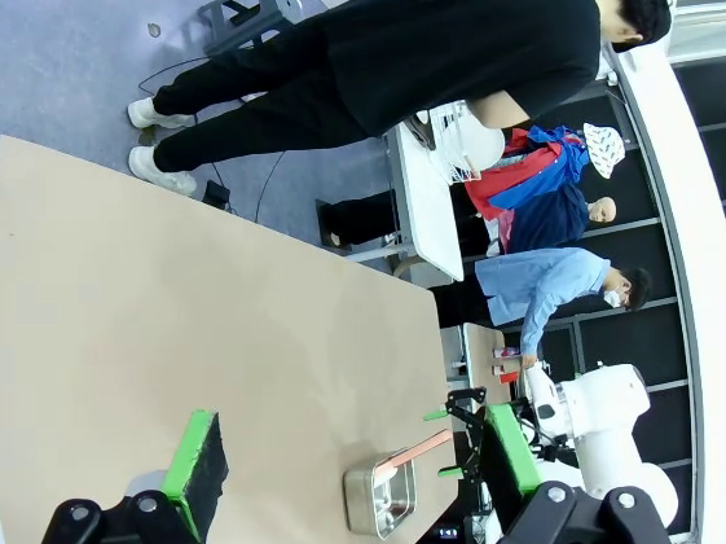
Work out how far the point at (181, 113) is from the camera's viewpoint. A rough figure will do. Say it as you would aloud.
One hundred forty-five centimetres
Determine whether the point at (42, 404) or the point at (363, 450) is closer to the camera.
The point at (42, 404)
Next, the distance between the point at (42, 404) and the point at (337, 60). A rough figure will do. Say it as you would aloud.
Ninety-five centimetres
distance from camera to the point at (615, 411)? A rough figure will do. Say it as you would aloud.
Fifty-eight centimetres
Work out how far the point at (337, 60) is from the camera's viewpoint. A rough figure will do. Say it as you would aloud.
One hundred one centimetres
what depth is the point at (365, 43) at
A rough figure will do. Say it as you would aloud.
Ninety-eight centimetres
